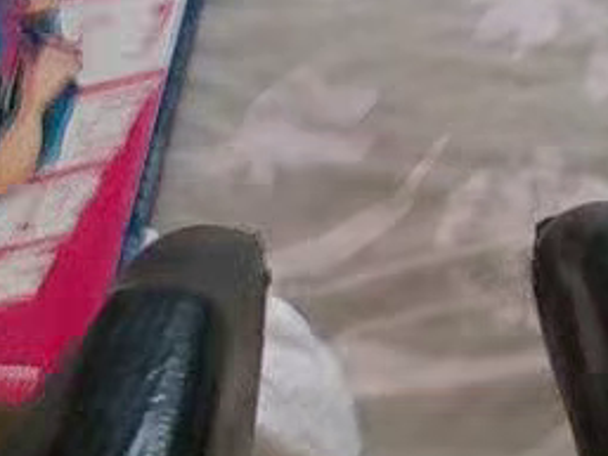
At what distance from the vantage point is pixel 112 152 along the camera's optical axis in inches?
10.73

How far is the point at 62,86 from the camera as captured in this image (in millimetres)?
288

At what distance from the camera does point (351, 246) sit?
0.271m

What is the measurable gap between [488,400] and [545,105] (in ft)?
0.346

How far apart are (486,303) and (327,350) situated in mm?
46

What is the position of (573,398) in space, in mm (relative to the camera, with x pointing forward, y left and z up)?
(95, -27, -17)

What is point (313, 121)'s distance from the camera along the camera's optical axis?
0.974ft

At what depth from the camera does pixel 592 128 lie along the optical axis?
0.294 metres

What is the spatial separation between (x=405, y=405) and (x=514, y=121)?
0.339 ft

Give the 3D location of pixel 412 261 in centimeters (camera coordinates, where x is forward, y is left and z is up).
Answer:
(26.7, -3.1, -1.0)

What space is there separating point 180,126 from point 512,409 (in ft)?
0.426

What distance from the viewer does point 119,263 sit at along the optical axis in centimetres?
25.1

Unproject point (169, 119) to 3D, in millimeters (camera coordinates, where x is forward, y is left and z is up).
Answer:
(289, 40, 32)

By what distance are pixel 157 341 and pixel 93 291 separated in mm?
182

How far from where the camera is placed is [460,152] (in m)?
0.290

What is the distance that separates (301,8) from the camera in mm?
326

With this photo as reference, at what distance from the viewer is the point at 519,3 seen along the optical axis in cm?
32.8

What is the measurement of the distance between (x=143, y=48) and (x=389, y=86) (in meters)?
0.077
